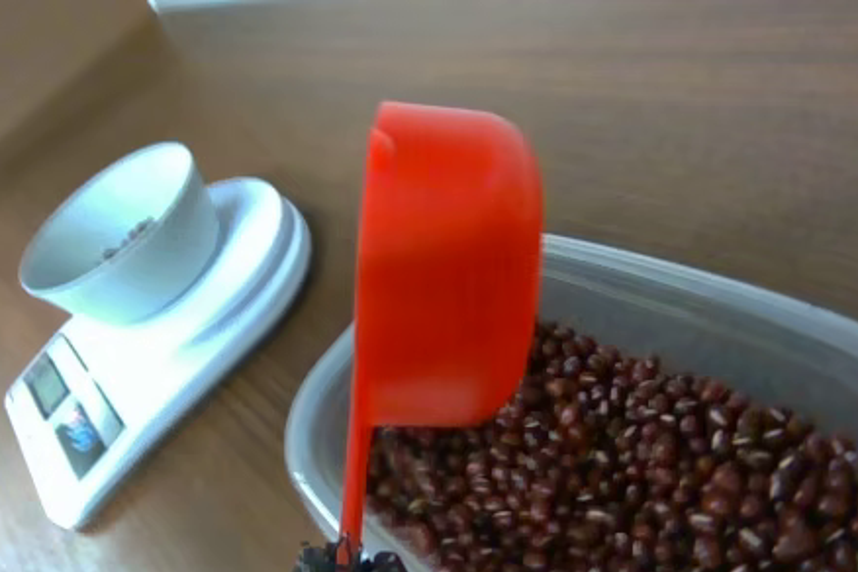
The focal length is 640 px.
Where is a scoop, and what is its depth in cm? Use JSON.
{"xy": [451, 192], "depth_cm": 9.9}
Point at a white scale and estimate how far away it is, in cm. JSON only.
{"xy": [116, 381], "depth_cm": 37.0}
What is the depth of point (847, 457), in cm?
15.5
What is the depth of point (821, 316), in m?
0.156
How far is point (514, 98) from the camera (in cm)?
41.7
